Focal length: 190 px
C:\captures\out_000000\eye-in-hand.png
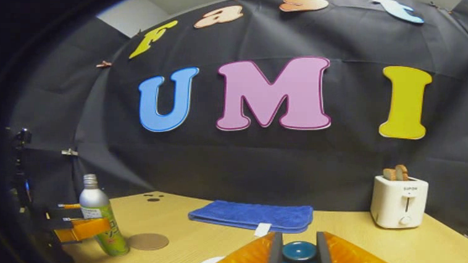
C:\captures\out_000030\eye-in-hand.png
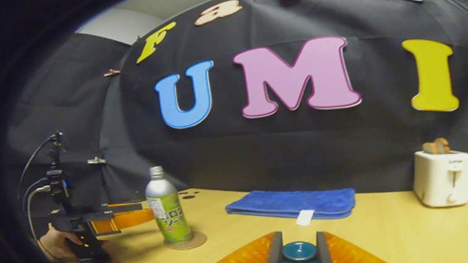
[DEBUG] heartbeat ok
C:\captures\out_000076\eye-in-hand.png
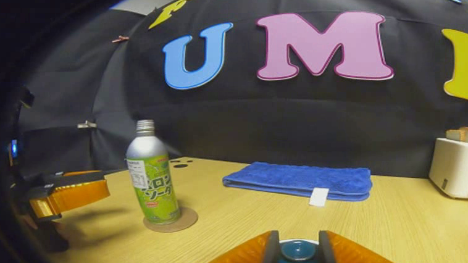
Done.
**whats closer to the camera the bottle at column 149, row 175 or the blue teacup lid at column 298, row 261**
the blue teacup lid

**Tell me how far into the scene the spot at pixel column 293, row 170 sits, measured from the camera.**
46.7cm

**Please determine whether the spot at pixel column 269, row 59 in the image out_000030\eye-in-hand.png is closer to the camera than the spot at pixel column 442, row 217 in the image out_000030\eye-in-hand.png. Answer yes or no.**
no

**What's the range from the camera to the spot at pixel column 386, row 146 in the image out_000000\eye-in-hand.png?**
39.8cm

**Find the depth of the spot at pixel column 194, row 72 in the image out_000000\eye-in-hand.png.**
69.4cm

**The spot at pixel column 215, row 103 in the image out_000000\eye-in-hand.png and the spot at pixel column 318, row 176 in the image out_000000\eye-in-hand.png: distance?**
44.0cm

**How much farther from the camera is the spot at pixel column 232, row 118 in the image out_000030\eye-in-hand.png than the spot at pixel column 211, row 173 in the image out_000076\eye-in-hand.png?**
11.4cm

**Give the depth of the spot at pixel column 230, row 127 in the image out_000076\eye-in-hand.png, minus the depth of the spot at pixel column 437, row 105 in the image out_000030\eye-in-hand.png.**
37.7cm

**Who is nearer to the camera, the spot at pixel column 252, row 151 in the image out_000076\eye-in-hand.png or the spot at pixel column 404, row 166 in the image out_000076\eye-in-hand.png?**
the spot at pixel column 404, row 166 in the image out_000076\eye-in-hand.png

